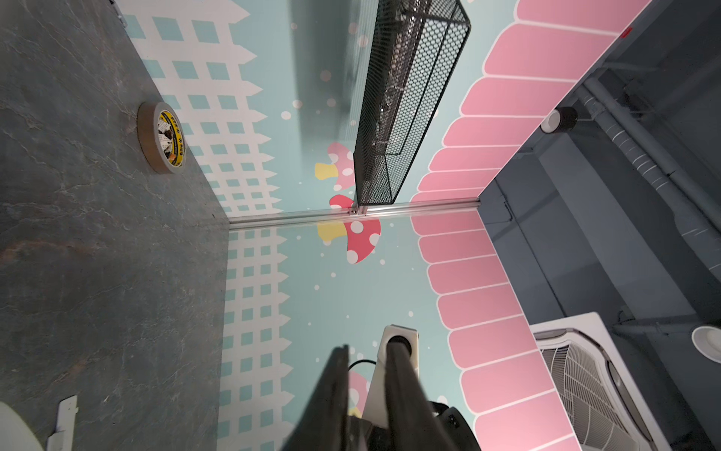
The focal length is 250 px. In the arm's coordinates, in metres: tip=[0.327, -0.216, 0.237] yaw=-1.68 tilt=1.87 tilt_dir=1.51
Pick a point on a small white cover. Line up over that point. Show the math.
Small white cover: at (64, 418)
Going straight down, the gripper lands: left of the picture
Error right in the picture ~ -0.134 m (as if seen from straight overhead; perspective puts the point's pixel right of the landing spot)
Error up in the picture ~ 0.143 m
Picture right, in the arm's axes = (cos(yaw), sin(yaw)) = (cos(-1.68), sin(-1.68)) = (-0.109, -0.994)
Picture up, in the arm's axes = (-sin(yaw), cos(yaw)) = (0.994, -0.109)
Move = error right * picture right + error up * picture up = -0.134 * (-0.109, -0.994) + 0.143 * (0.994, -0.109) = (0.157, 0.118) m
Goal = tip + move = (0.327, -0.216) + (0.157, 0.118) = (0.484, -0.098) m
Distance to move = sqrt(0.157**2 + 0.118**2) = 0.196 m
Lined up to begin with (within 0.02 m)? 0.196 >= 0.02, so no
